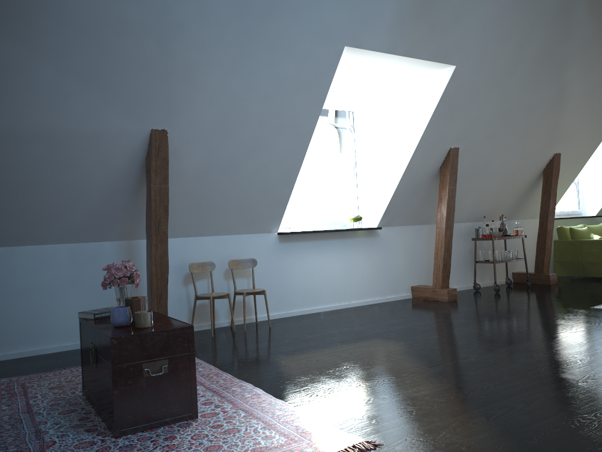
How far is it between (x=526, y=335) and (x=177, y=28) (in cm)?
369

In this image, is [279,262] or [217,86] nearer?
[217,86]

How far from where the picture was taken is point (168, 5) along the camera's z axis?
12.4 ft

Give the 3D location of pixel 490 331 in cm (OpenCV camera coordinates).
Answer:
(164, 92, 452)

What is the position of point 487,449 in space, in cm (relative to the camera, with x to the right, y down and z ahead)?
(78, 94, 219)

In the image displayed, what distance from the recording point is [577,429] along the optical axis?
2.35 metres

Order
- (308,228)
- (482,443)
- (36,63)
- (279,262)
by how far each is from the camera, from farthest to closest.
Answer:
(308,228)
(279,262)
(36,63)
(482,443)

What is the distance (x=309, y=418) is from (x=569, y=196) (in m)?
29.4

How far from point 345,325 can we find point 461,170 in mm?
2735

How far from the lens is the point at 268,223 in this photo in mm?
5680

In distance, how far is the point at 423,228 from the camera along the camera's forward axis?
7031 mm

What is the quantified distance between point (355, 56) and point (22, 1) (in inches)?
111

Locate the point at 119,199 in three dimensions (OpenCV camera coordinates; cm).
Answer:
(-162, -24, 463)

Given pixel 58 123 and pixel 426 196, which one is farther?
pixel 426 196

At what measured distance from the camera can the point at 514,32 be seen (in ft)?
18.0

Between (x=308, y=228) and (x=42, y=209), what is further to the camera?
(x=308, y=228)

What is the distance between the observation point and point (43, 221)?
14.6 ft

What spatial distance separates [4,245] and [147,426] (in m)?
2.65

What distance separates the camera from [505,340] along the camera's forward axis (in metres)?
4.16

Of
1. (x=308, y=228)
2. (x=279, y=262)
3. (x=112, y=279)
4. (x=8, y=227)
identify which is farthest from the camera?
(x=308, y=228)

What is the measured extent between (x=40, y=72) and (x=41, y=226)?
4.56 feet

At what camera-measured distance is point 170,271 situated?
518 centimetres

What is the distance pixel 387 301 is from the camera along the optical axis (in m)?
6.63
